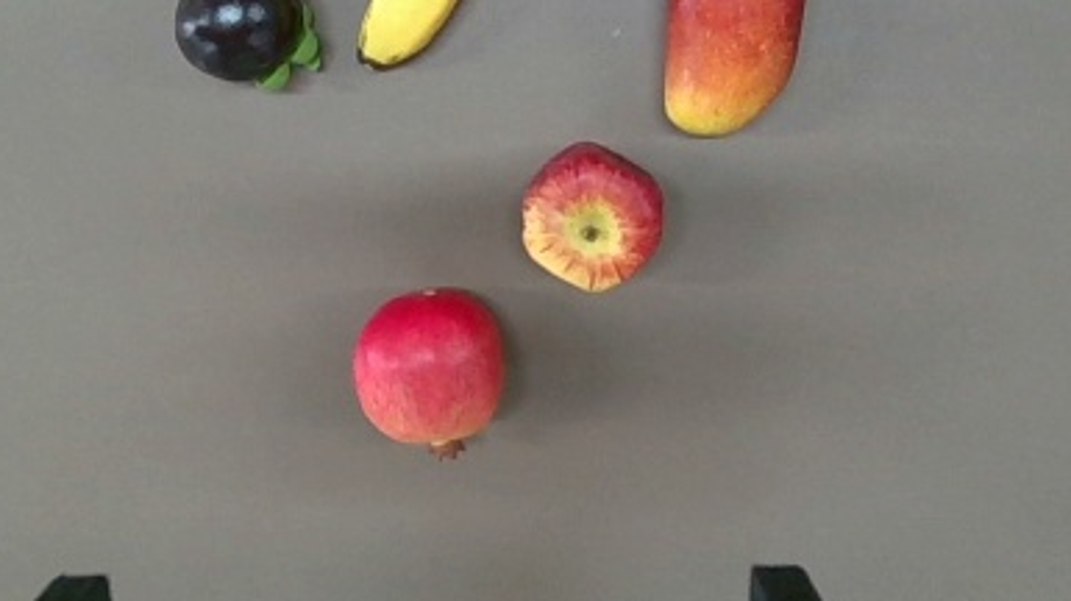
- Taking the top-left corner as the origin, which would have the maximum y pixel coordinate, the apple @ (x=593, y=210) or the mango-like fruit @ (x=735, y=9)?
= the apple
- If an object sitting exactly at the photo's centre swapped places with the mango-like fruit @ (x=735, y=9), which way would that object move, right or left?
= right
